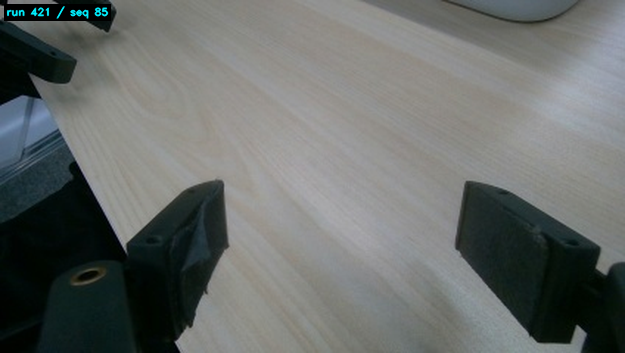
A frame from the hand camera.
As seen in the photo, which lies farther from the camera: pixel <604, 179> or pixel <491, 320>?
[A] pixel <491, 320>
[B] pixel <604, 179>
[B] pixel <604, 179>
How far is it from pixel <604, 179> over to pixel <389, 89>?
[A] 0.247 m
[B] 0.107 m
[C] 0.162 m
[B] 0.107 m
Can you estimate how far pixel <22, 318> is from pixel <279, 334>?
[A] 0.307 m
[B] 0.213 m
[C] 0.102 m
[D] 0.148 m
[B] 0.213 m
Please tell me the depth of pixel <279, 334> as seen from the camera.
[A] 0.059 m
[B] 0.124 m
[B] 0.124 m
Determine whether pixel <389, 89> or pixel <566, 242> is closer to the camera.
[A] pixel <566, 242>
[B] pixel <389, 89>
[A] pixel <566, 242>
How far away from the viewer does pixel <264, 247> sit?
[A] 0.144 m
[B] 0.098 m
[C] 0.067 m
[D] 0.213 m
[A] 0.144 m
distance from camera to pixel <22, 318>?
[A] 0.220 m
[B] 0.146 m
[A] 0.220 m
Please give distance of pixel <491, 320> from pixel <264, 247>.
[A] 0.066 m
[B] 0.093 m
[B] 0.093 m
